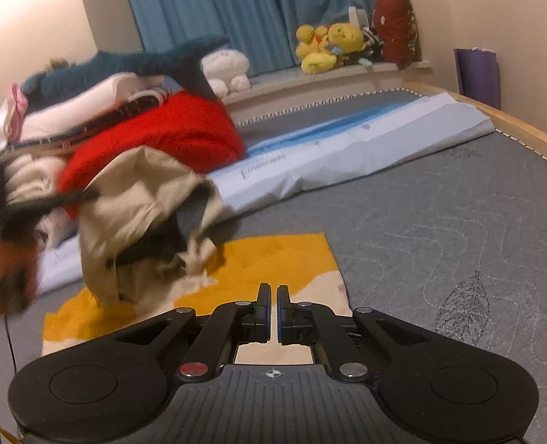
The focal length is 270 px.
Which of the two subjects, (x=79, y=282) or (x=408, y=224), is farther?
(x=79, y=282)

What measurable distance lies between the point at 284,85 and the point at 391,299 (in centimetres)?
101.8

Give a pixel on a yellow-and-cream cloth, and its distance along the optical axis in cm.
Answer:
[276,260], 41.8 cm

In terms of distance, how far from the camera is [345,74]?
1.03 meters

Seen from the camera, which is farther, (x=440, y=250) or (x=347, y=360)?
(x=440, y=250)

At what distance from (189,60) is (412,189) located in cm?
72.0

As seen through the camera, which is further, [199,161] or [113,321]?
[199,161]

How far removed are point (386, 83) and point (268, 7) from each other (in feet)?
3.22

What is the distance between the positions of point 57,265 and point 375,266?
819 mm

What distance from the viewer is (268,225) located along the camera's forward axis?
514mm

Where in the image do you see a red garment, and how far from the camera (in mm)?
(175, 137), 637 mm

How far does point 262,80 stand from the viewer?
1.25 meters

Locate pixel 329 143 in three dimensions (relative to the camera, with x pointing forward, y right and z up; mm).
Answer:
(680, 147, 208)

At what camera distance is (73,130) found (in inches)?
26.19

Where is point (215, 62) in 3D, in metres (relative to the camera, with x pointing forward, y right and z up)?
(1.055, -0.262, 0.723)

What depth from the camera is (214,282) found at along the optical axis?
0.41 metres

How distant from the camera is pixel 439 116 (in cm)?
61.2

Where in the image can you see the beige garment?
[139,217]

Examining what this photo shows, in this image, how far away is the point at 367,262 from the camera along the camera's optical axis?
376mm

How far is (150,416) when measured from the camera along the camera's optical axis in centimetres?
3.8

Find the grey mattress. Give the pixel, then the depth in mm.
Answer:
(439, 220), 392 mm
